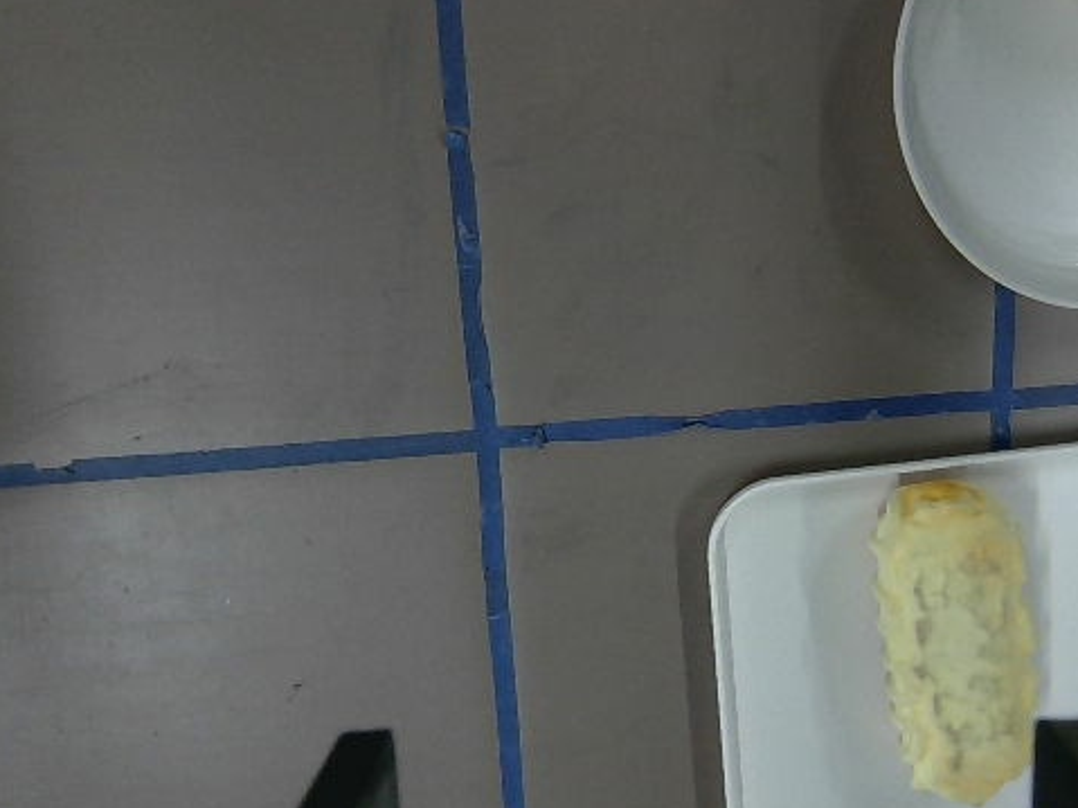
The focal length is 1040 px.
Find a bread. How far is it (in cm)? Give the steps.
Location: (957, 633)
Edges: (938, 483), (979, 802)
Apparent size = √((979 − 938)² + (802 − 483)²) = 322 px
True size ≈ 15.4 cm
Distance from the camera = focal length × true size / apparent size = 1040 × 15.4 / 322 = 49.7 cm
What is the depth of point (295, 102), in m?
0.42
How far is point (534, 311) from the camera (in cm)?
45.1
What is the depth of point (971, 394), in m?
0.48
